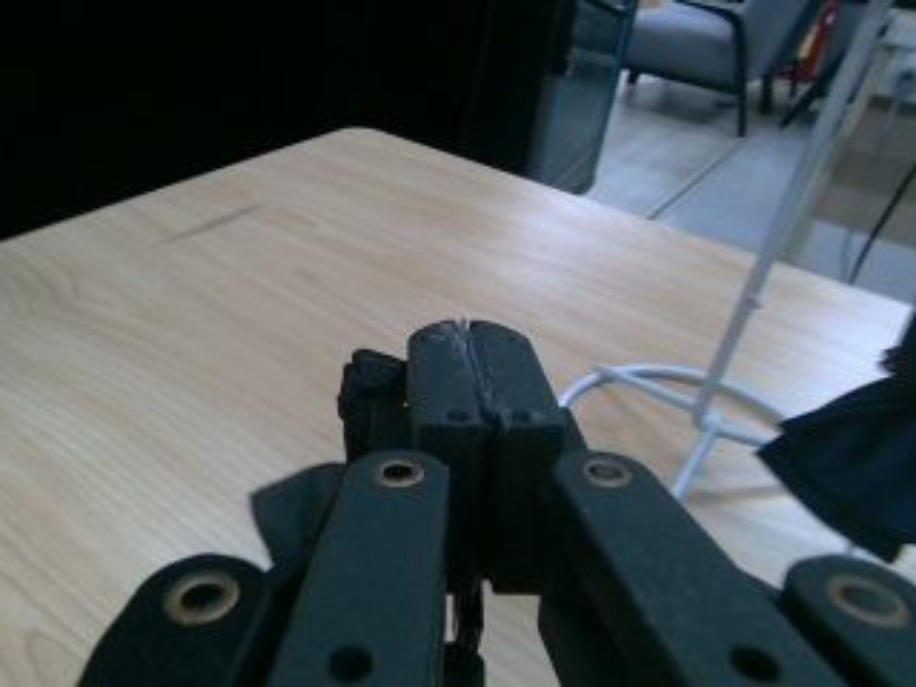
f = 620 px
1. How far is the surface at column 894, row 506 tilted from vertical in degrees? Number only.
21
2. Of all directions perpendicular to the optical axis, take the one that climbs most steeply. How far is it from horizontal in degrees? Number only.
53
